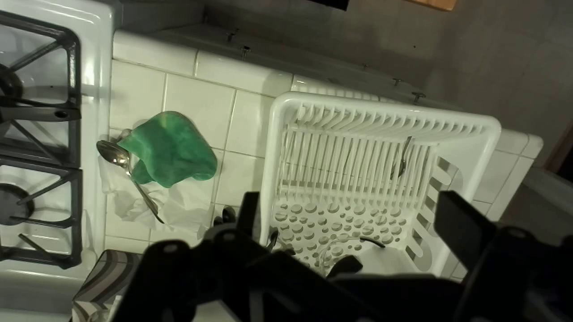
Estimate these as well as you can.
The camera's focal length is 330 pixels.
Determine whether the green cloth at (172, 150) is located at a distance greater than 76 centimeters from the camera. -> no
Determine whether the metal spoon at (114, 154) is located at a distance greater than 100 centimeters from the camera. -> no
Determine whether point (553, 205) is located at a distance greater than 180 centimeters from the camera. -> no
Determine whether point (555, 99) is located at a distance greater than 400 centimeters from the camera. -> no
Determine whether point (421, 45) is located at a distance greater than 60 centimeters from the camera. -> yes
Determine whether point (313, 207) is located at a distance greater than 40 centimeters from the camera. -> yes
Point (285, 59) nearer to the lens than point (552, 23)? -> yes
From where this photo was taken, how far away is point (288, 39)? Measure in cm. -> 141 centimeters
